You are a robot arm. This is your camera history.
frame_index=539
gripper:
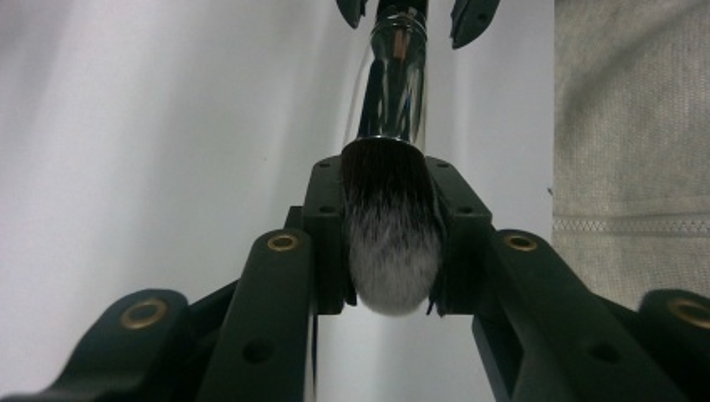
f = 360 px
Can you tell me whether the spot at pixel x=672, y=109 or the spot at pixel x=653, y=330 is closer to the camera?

spot at pixel x=653, y=330

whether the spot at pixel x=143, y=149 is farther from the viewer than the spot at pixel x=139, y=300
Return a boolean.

true

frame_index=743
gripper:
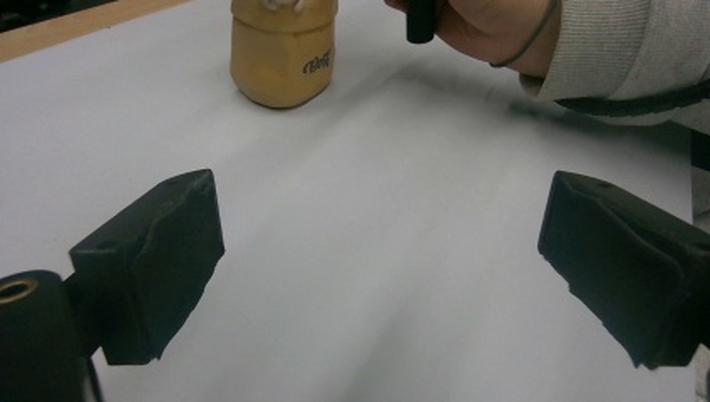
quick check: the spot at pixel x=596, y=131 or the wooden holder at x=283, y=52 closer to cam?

wooden holder at x=283, y=52

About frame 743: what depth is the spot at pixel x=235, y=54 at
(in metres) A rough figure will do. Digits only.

0.27

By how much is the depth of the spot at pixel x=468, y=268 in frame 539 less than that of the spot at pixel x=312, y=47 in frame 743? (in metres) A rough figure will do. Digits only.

0.18

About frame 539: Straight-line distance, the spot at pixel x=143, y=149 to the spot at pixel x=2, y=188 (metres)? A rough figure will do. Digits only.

0.06

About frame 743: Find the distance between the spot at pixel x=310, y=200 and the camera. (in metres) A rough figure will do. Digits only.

0.23

